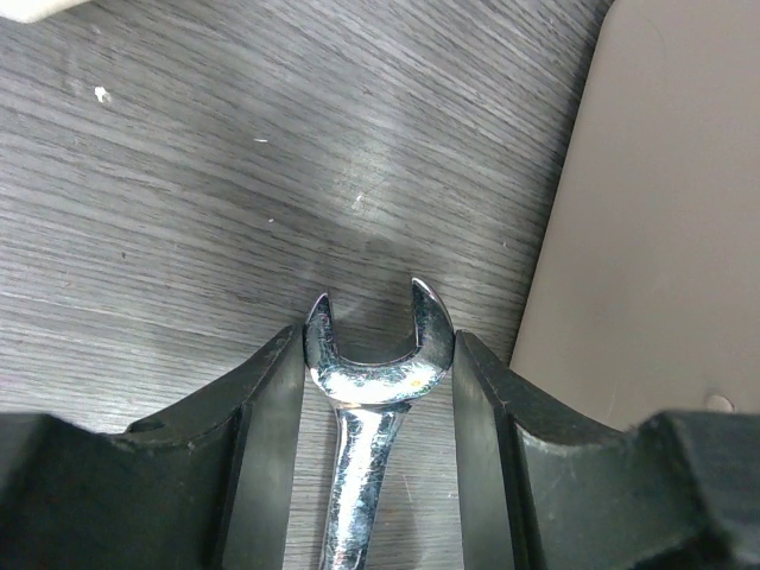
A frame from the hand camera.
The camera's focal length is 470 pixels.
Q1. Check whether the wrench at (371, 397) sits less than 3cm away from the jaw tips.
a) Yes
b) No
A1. a

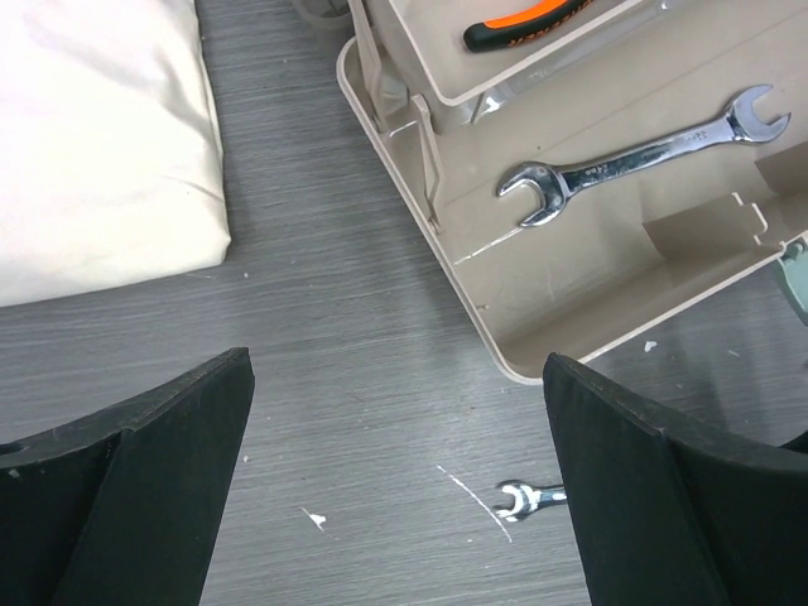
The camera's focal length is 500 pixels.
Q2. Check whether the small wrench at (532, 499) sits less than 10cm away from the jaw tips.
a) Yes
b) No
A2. b

